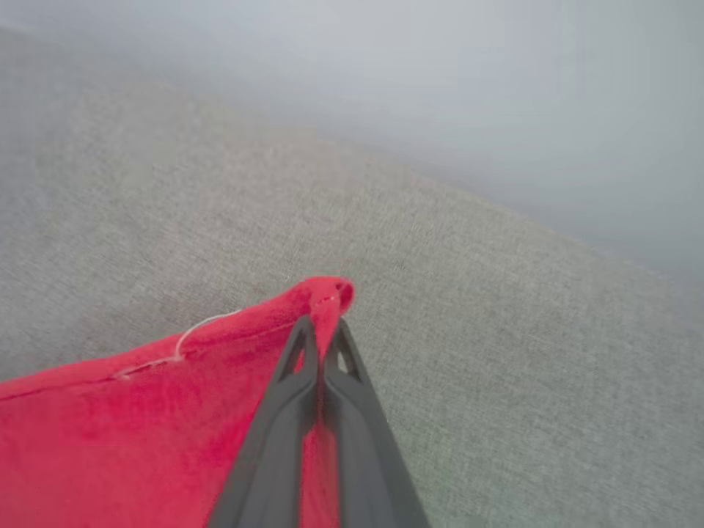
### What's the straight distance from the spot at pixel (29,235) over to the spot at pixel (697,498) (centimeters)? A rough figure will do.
35 centimeters

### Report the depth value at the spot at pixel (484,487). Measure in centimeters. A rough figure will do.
16 centimeters

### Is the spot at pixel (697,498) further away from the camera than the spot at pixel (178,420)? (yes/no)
Yes

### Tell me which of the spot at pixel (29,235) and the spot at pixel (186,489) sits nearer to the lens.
The spot at pixel (186,489)

